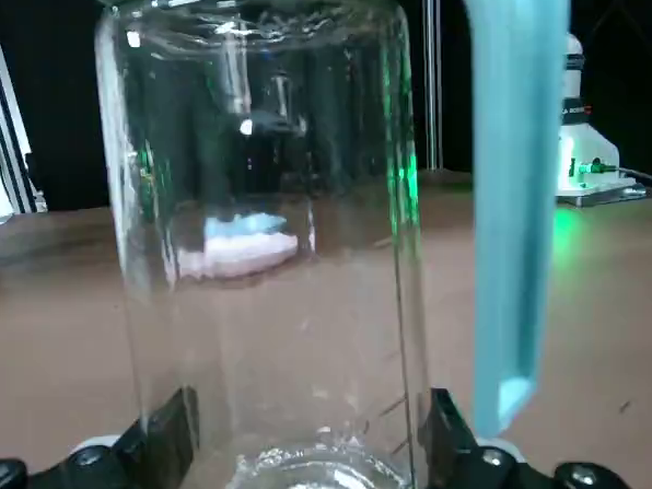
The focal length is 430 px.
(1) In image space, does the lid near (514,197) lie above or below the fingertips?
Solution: above
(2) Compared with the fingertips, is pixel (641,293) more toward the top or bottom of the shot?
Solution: top
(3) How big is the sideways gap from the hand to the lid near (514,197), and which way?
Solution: right: 4.9 centimeters
